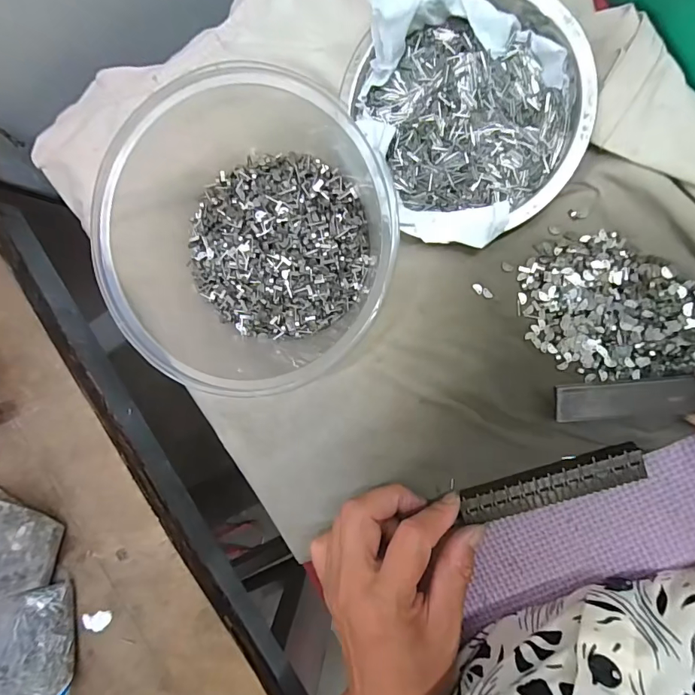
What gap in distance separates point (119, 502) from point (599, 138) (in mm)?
327

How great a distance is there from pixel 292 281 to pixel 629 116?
0.599 ft

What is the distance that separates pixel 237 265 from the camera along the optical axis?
0.812 ft

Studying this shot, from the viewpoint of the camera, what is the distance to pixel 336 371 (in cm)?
26.4

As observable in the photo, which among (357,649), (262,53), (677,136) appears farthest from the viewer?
(262,53)

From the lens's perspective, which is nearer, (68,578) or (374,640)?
(374,640)

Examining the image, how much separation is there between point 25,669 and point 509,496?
309 millimetres

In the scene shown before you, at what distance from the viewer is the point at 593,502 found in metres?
0.253

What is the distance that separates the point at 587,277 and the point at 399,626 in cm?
19.7

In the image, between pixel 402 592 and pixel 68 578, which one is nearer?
pixel 402 592

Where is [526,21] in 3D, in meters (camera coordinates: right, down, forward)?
(0.090, -0.163, 0.223)

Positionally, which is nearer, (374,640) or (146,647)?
(374,640)

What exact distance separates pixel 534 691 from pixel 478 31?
1.002 ft

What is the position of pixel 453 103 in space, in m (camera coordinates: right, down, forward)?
(0.056, -0.128, 0.234)

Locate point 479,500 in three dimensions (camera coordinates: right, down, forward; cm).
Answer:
(7.4, 8.6, 24.9)

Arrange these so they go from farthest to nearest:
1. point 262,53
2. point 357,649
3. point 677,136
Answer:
1. point 262,53
2. point 357,649
3. point 677,136

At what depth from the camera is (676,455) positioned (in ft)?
0.794

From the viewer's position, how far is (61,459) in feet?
0.900

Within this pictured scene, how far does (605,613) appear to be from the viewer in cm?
21.2

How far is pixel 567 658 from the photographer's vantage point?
19.6cm

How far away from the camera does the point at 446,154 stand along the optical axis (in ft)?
0.784

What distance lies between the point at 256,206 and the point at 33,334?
0.157 m

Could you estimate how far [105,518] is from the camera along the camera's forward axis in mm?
273
